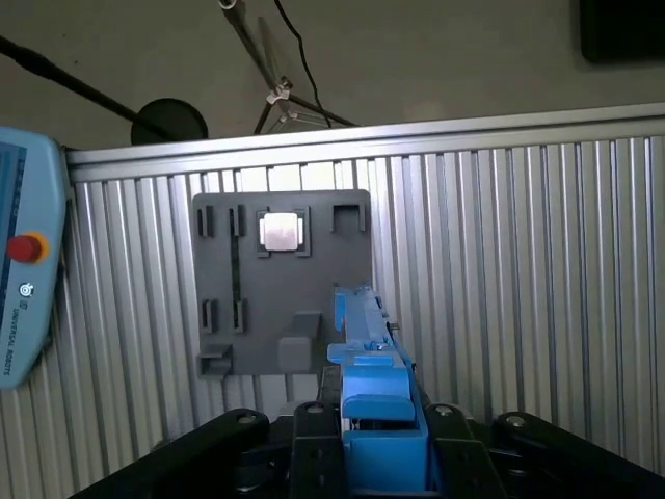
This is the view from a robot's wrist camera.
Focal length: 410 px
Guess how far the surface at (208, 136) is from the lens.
124.9cm
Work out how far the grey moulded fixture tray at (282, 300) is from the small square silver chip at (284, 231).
8.1cm
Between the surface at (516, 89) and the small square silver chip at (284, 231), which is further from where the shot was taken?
the surface at (516, 89)
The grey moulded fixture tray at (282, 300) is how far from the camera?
47.6cm
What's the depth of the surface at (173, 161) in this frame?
47.9cm
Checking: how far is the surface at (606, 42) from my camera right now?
117.9cm
